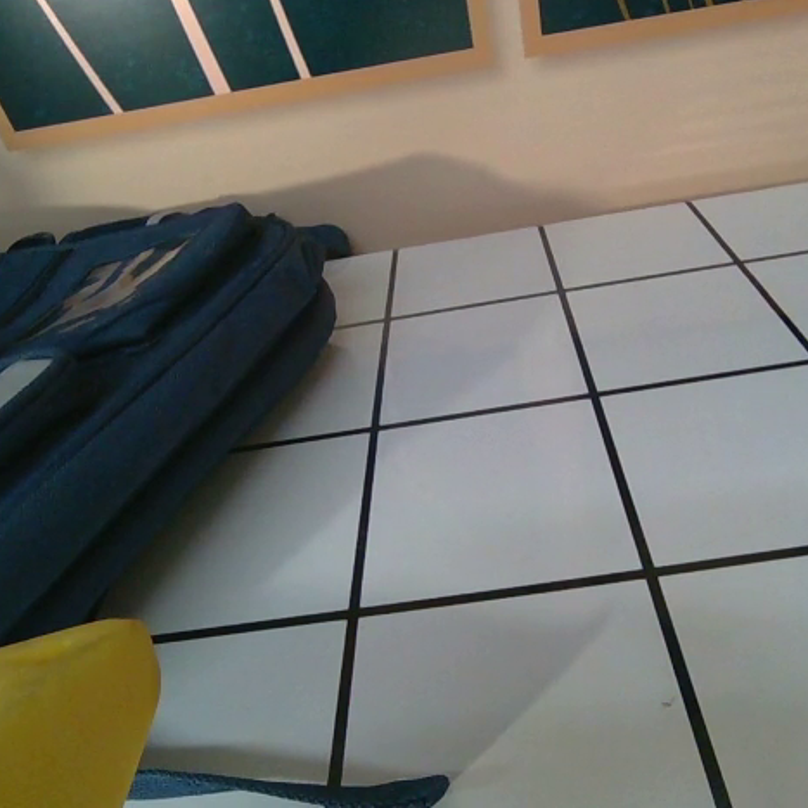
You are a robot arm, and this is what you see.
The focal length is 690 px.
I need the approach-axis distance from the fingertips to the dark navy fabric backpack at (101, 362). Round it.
Around 0.17 meters forward.
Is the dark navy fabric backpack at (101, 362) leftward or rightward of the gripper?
From what I can see, left.
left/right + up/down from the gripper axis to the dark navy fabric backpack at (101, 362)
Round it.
Shift 0.14 meters left and 0.03 meters down.
